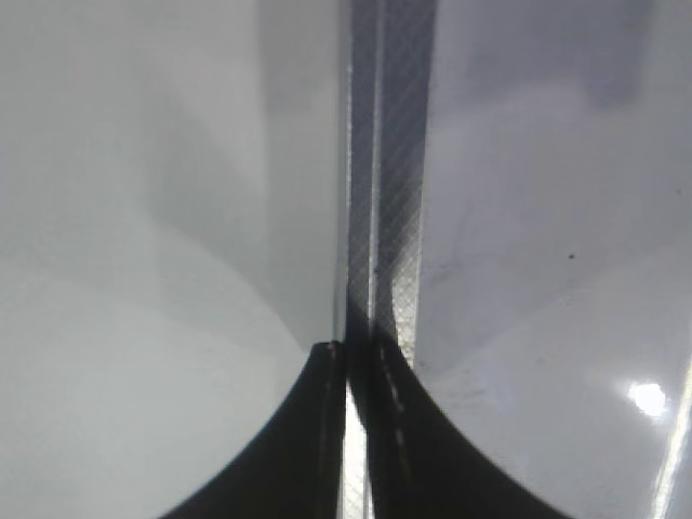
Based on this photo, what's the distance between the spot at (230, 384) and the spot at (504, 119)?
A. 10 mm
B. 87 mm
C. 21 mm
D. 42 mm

B.

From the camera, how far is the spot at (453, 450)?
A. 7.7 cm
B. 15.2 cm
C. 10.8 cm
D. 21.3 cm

A.

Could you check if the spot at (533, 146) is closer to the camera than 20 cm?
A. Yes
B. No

A.

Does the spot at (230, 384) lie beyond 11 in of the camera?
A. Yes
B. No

B.

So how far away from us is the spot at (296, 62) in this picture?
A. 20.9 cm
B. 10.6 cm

B.

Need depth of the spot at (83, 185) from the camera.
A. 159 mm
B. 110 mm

B.

